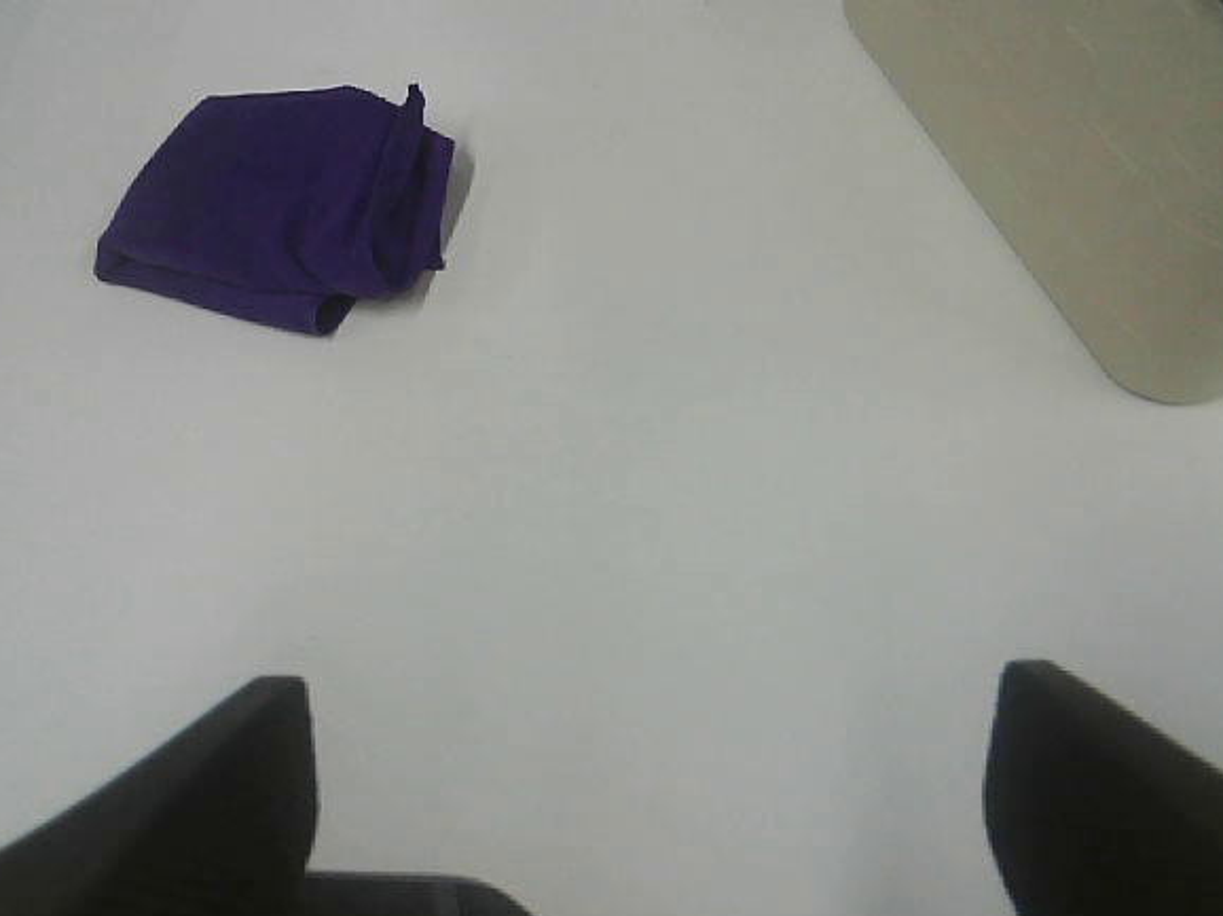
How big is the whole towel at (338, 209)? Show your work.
Physical span: about 18.3 cm
Opposite edges: (113, 217), (462, 206)
Span in pixels = sqrt((462 - 113)^2 + (217 - 206)^2) = 349 px
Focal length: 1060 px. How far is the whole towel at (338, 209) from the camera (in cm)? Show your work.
Depth = focal length * physical span / span in pixels = 1060 * 18.3 / 349 = 55.6 cm
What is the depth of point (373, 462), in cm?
48.6
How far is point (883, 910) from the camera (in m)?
0.372
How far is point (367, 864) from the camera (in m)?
0.399
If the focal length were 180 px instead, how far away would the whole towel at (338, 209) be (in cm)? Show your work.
Depth = focal length * physical span / span in pixels = 180 * 18.3 / 349 = 9.4 cm
